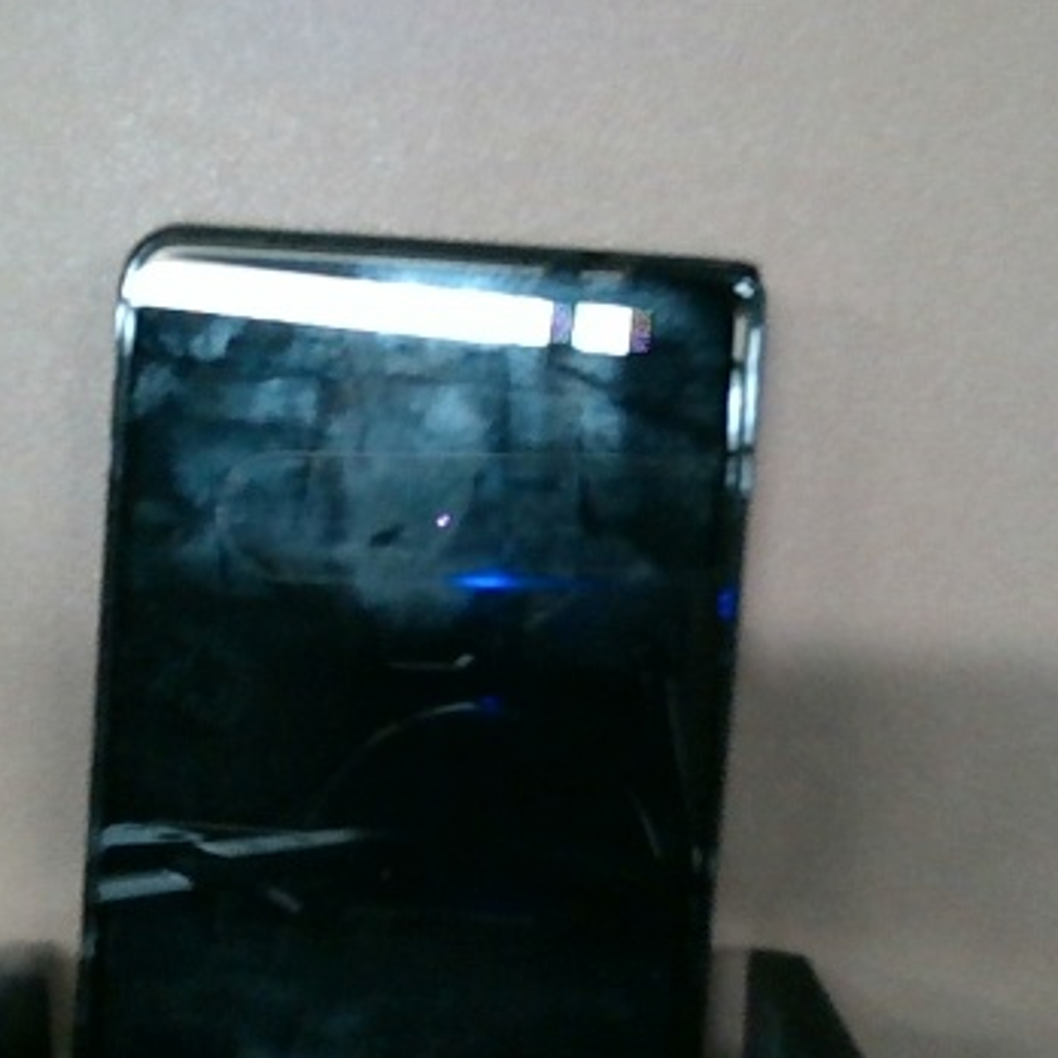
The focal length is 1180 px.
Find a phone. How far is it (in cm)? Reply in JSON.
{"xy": [430, 481], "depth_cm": 13.0}
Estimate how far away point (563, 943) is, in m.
0.132
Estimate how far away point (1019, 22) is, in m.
0.136
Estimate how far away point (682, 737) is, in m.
0.131
